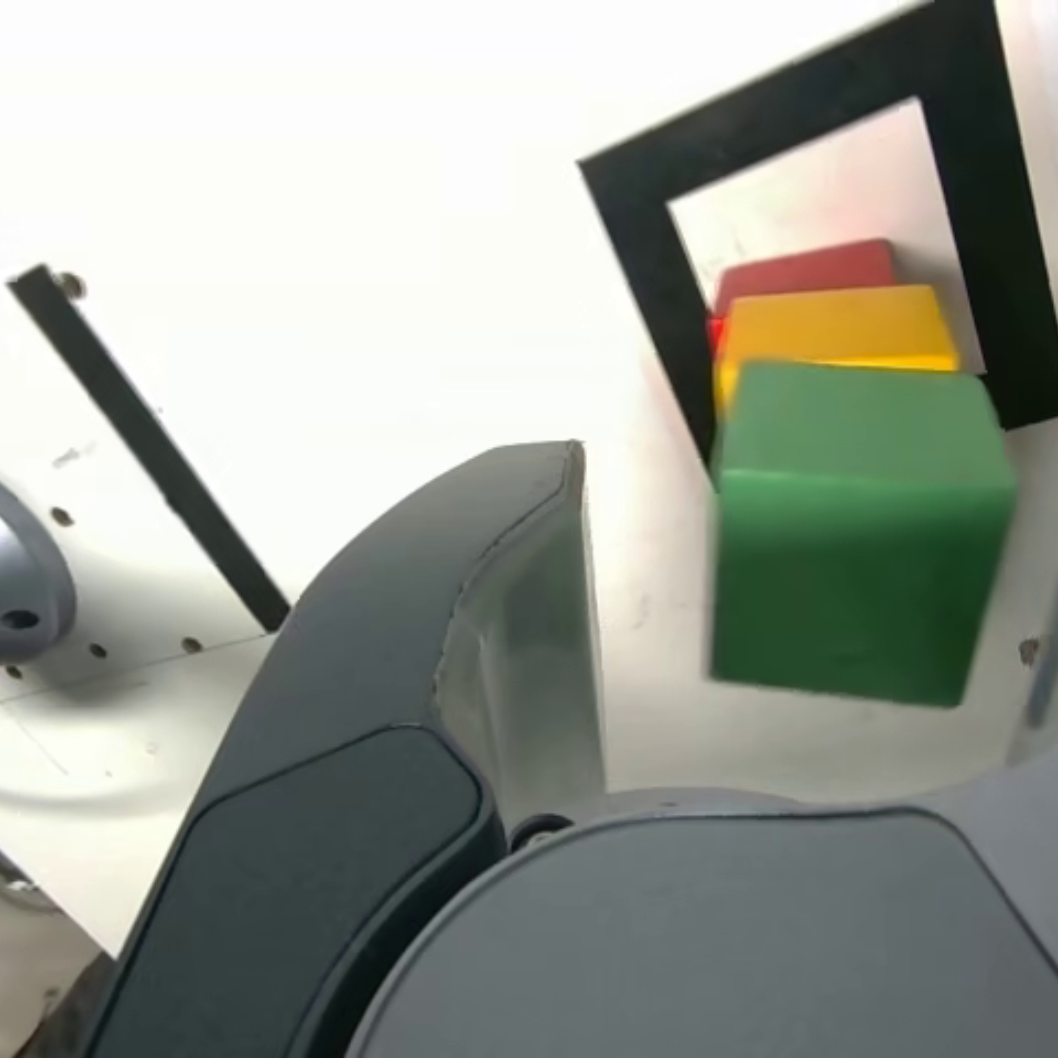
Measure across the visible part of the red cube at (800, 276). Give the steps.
Actual span ≈ 4.2 cm
Opposite edges: (717, 293), (892, 259)
Span in the image = √((892 - 717)² + (293 - 259)²) = 178 px
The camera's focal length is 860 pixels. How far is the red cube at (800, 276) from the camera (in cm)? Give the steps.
Depth = focal length × actual span / span in the image = 860 × 4.2 / 178 = 20.3 cm
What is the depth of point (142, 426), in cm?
29.7
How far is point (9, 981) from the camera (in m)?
2.116
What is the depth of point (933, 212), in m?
0.206
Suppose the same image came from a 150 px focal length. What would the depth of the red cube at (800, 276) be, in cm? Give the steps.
Depth = focal length × actual span / span in the image = 150 × 4.2 / 178 = 3.5 cm
